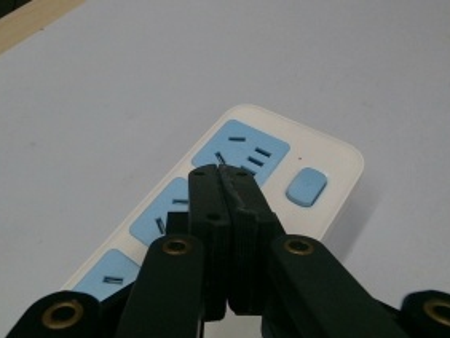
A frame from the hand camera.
I'm about to grab the blue button. How wide is it (millimetres)?
Answer:
12
Looking at this photo, what's the depth of the blue button (millimetres)?
Answer:
144
